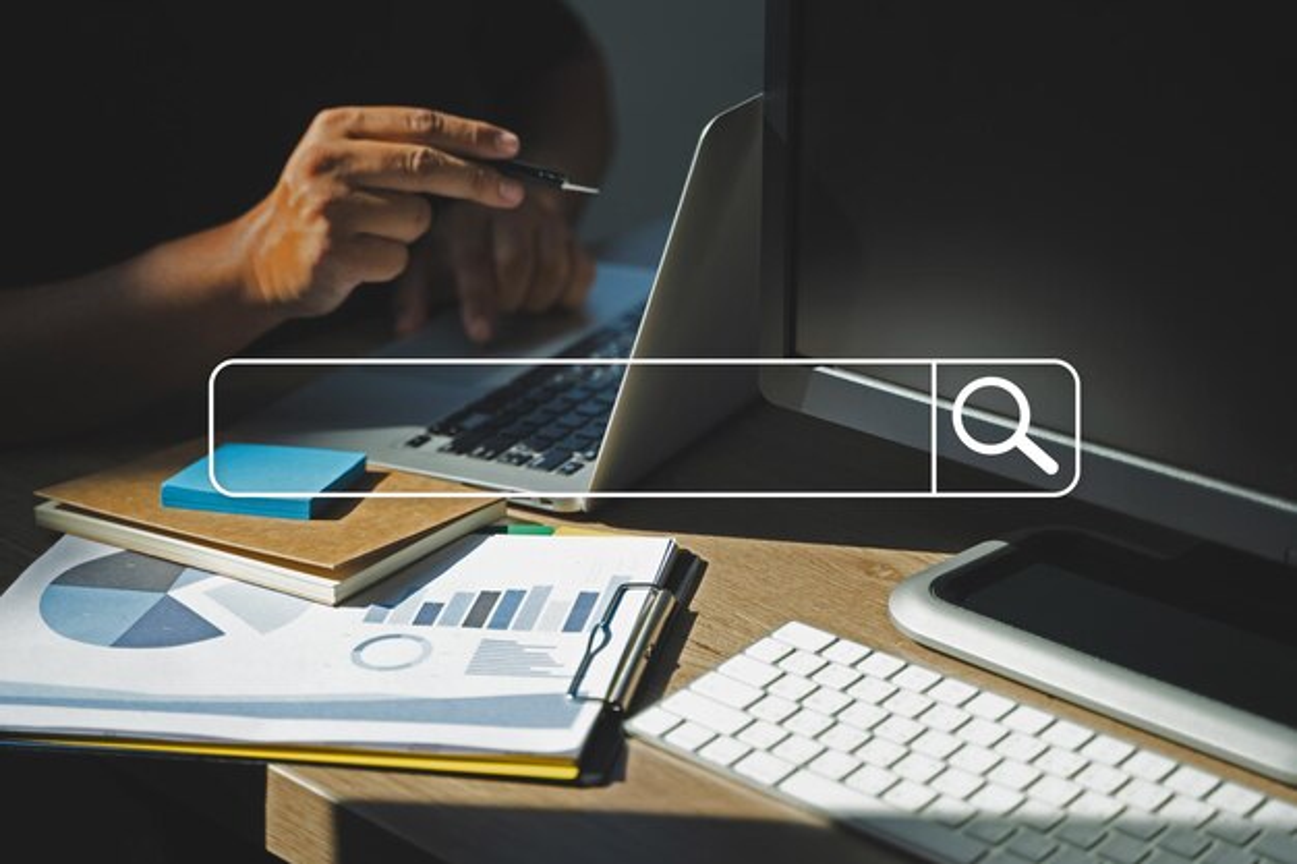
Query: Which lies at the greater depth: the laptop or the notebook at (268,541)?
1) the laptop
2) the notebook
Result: 1) the laptop
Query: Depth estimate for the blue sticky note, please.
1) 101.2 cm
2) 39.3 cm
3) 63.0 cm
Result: 1) 101.2 cm
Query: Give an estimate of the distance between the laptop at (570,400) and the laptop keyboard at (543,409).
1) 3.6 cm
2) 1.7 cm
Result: 2) 1.7 cm
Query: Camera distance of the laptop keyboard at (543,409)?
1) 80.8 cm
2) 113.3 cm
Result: 2) 113.3 cm
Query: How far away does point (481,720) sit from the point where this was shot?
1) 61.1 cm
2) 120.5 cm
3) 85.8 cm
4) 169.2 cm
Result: 3) 85.8 cm
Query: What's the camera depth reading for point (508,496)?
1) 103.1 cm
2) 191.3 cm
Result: 1) 103.1 cm
